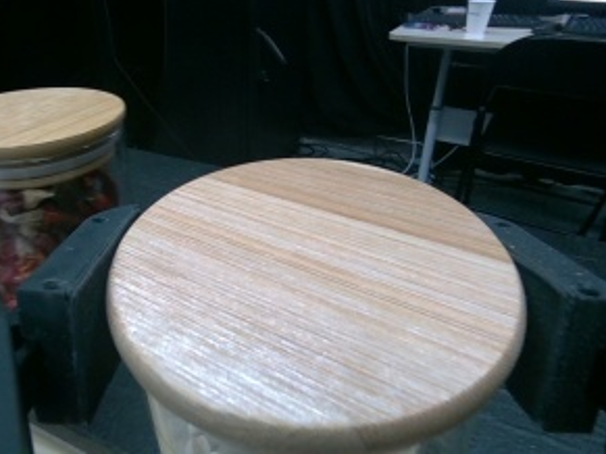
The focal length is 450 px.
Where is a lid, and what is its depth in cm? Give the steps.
Location: (315, 288)
Endpoints: (107, 306), (523, 306)
Size in the image = 523 − 107 = 416 px
Physical size ≈ 5.4 cm
Distance from the camera = focal length × physical size ÷ size in the image = 450 × 5.4 ÷ 416 = 5.8 cm
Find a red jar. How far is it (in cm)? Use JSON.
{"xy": [23, 150], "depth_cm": 14.0}
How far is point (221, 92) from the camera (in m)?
1.738
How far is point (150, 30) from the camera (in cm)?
171.5
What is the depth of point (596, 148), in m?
1.426
